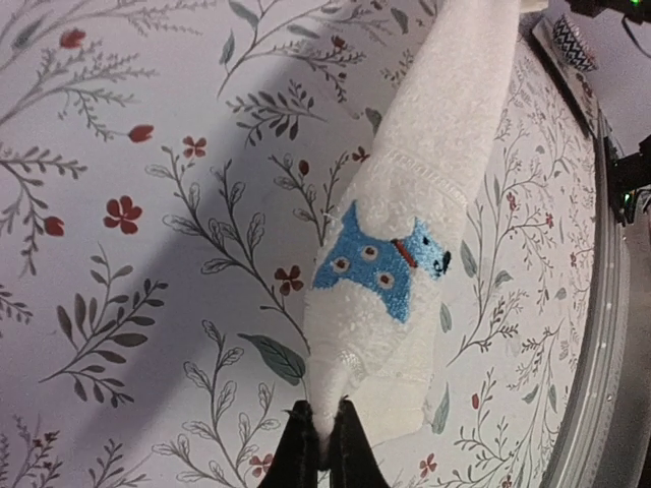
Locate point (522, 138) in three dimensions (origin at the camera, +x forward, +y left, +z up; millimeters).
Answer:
(301, -202, 101)

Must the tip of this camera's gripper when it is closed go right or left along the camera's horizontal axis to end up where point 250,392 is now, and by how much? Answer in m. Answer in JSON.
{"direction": "left", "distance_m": 0.031}

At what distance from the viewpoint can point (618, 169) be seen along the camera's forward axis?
44.7 centimetres

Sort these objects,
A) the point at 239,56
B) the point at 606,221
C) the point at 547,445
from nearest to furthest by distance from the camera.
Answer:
1. the point at 239,56
2. the point at 547,445
3. the point at 606,221

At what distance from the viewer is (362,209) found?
11.8 centimetres

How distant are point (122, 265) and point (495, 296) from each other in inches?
9.06

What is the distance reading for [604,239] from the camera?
0.377 meters

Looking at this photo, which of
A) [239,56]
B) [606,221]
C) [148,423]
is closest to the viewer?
[148,423]

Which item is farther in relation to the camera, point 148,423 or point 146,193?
point 146,193

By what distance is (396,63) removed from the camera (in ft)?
0.755

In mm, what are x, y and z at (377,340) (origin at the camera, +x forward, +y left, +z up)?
(104, -17, -32)

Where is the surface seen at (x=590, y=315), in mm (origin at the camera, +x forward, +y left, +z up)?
(309, -307, -88)

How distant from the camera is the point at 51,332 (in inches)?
4.12

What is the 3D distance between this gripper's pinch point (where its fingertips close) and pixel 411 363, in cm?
5.1

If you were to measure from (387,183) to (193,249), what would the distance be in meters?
0.083

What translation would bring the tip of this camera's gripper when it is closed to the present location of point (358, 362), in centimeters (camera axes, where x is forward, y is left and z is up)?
(0.7, -1.1, 1.4)

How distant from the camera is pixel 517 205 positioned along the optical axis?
10.42 inches

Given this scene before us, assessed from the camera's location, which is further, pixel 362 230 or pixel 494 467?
pixel 494 467

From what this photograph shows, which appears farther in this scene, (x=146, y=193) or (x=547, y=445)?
(x=547, y=445)

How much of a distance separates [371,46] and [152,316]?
8.73 inches

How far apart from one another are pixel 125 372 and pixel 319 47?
0.686 feet

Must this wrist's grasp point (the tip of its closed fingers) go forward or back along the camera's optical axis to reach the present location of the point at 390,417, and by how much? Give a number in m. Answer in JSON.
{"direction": "forward", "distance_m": 0.036}

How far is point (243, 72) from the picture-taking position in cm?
17.0

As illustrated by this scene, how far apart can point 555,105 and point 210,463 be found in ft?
1.790

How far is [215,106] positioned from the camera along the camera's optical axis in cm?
15.8

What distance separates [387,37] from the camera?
23.5cm

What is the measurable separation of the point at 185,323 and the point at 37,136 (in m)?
0.109
